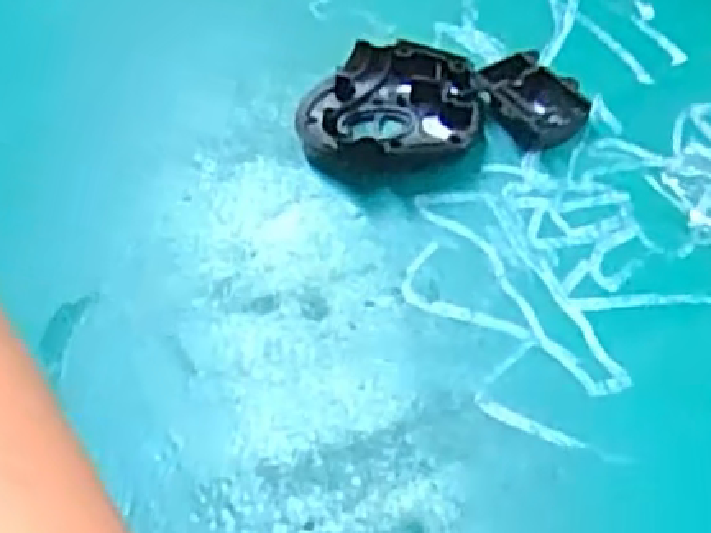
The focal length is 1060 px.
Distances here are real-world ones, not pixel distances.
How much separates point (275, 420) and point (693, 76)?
0.187 meters

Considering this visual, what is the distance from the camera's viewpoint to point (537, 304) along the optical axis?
0.304 metres

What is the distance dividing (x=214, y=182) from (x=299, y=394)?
9.7 centimetres

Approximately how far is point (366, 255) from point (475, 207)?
0.126 ft

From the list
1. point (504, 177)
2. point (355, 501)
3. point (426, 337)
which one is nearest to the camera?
point (355, 501)

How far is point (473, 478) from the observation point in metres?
0.272

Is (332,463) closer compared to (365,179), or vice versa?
(332,463)

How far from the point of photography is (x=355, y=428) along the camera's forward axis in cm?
28.7

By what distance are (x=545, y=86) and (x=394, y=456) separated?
147mm

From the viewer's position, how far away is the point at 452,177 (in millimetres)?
343

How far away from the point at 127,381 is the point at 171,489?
40 mm

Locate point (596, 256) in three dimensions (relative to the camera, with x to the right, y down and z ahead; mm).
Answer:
(72, -3, 313)

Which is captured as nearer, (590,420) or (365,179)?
(590,420)

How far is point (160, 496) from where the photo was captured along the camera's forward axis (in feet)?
0.924

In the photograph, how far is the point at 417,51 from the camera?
0.363 m

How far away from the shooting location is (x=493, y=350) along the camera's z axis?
0.969ft

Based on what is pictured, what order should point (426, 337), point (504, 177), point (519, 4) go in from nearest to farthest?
point (426, 337)
point (504, 177)
point (519, 4)

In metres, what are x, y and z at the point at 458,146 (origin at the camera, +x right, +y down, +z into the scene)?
(0.034, -0.039, 0.343)

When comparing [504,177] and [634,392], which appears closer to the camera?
[634,392]

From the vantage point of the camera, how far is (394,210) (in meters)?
0.341

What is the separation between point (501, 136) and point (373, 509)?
0.465 ft

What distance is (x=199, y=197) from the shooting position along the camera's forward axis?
36.2 centimetres

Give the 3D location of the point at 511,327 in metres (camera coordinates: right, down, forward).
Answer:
(0.044, 0.017, 0.300)
